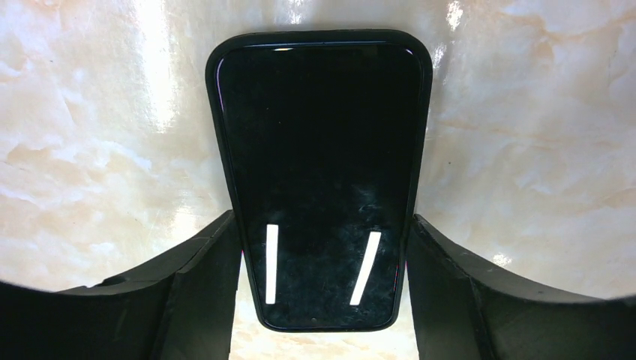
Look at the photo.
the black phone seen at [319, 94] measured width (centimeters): 7.6
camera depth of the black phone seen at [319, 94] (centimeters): 11.1
